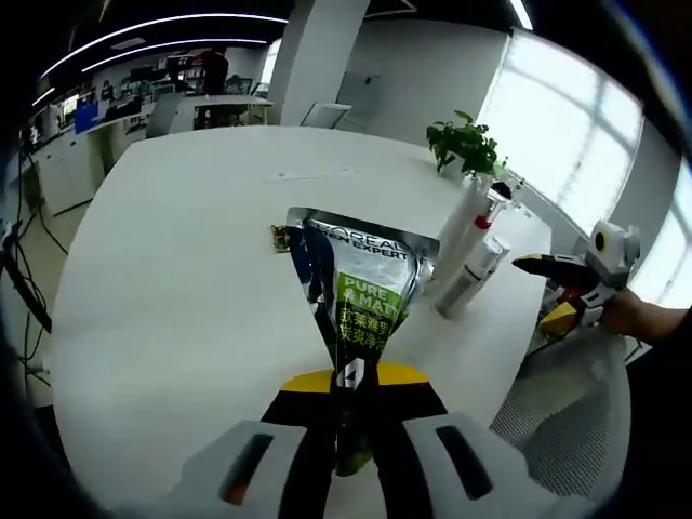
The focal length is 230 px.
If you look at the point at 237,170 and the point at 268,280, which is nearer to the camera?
the point at 268,280

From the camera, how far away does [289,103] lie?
221.1 centimetres

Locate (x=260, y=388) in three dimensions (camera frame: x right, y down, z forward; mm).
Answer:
(-83, 118, 171)

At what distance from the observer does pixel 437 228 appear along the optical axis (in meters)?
0.504

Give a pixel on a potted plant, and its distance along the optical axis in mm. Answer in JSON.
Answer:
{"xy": [467, 144], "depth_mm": 800}

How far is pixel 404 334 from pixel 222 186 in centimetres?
42.6

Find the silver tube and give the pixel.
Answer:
(362, 281)

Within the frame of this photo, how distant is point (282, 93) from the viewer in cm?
213.4

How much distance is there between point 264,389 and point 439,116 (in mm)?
2952

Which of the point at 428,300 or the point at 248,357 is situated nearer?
the point at 248,357

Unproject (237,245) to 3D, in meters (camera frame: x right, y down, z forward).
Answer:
(-0.160, -0.018, 0.292)

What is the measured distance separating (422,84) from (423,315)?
3.059 metres

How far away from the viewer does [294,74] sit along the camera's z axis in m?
1.949

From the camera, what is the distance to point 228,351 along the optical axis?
186 mm

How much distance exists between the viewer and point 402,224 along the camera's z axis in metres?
0.466

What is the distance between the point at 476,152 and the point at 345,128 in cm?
303.6

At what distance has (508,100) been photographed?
1.552m

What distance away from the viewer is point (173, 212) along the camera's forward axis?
0.299 meters

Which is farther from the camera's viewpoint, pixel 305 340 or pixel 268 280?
pixel 268 280
